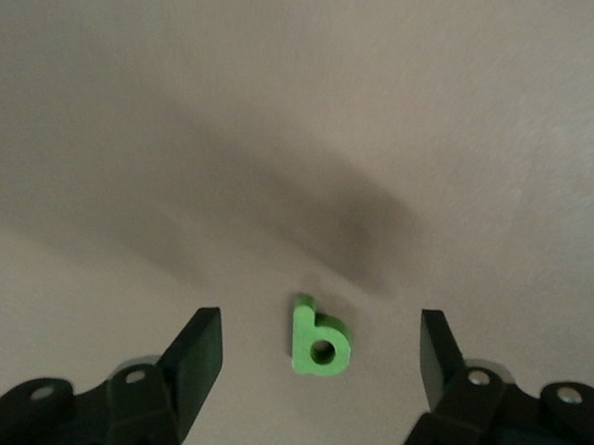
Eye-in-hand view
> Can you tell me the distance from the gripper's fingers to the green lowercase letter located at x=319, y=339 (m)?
~0.018 metres
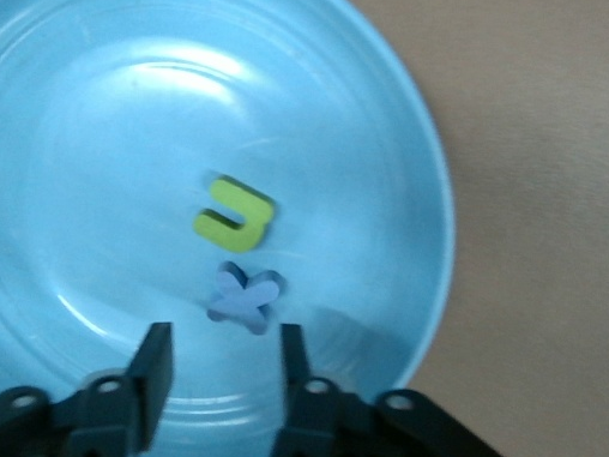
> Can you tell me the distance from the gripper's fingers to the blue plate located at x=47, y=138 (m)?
~0.105 metres
